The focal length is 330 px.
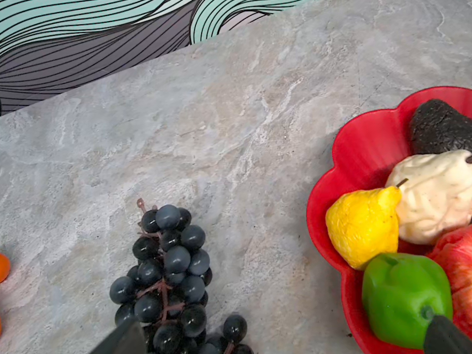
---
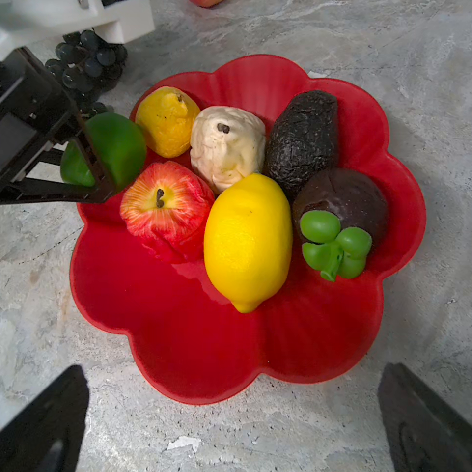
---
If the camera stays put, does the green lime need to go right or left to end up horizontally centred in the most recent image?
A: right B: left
A: right
